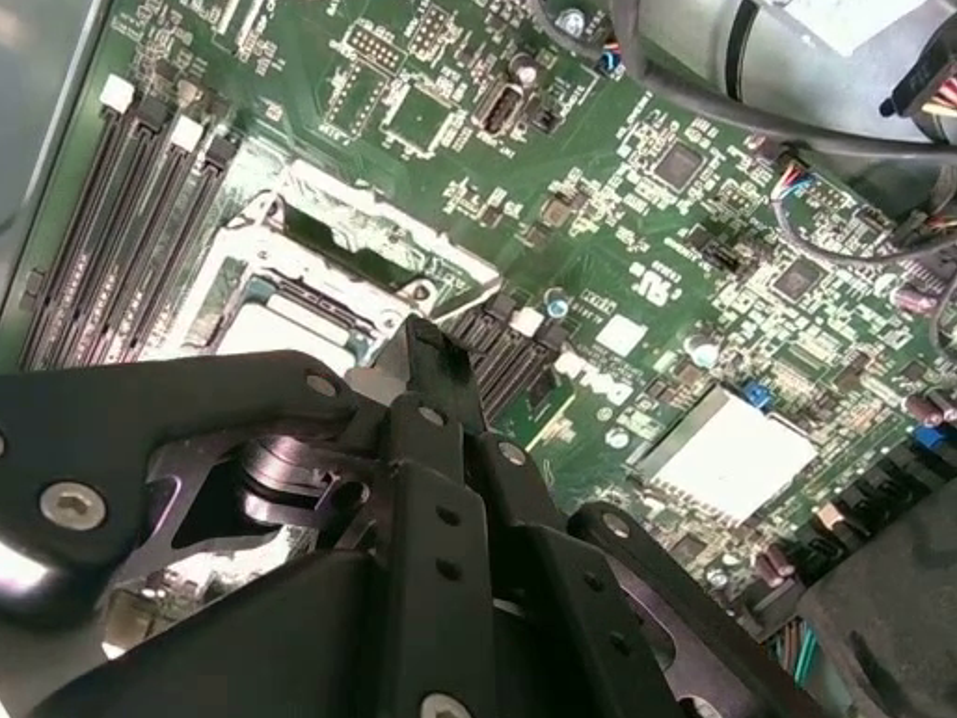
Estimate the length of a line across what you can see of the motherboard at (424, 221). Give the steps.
True size ≈ 30.4 cm
Edges: (74, 112), (950, 385)
Apparent size = √((950 - 74)² + (385 - 112)²) = 918 px
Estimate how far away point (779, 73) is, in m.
0.211
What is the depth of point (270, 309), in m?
0.240
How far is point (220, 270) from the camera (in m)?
0.239
